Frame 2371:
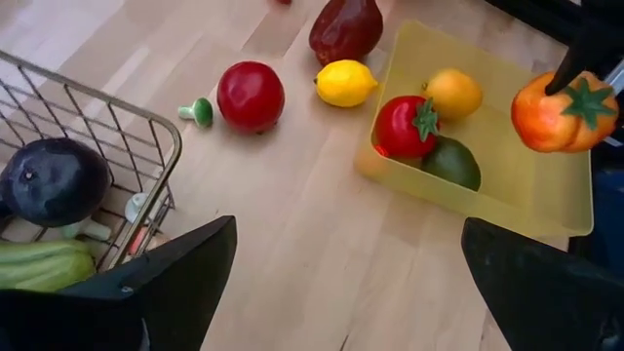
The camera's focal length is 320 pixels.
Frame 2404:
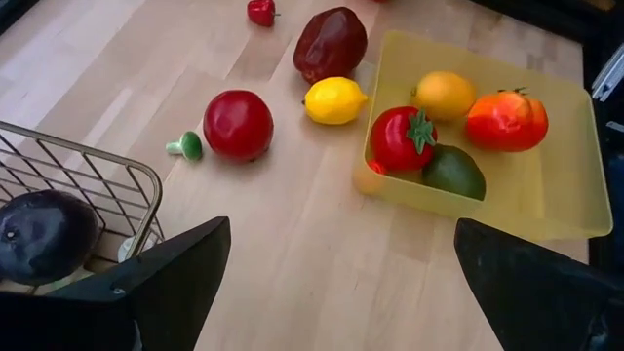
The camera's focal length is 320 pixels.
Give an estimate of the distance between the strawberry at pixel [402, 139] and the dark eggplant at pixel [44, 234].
29.8 centimeters.

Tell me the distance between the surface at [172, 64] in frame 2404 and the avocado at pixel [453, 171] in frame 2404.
33.9 centimeters.

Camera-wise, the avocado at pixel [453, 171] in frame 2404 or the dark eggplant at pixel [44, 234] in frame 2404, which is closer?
The dark eggplant.

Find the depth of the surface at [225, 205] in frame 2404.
31.9 centimeters.

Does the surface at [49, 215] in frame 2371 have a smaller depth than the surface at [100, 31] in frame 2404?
Yes.

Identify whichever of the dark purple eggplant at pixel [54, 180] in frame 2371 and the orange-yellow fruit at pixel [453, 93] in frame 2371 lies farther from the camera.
The orange-yellow fruit.

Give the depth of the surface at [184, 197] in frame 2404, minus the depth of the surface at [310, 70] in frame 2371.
-7.7 centimeters.

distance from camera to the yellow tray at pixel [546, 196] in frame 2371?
38.9 centimeters.

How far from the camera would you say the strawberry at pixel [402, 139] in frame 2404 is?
30.7 centimeters.

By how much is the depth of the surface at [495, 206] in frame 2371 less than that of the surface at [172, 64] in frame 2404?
5.1 centimeters.

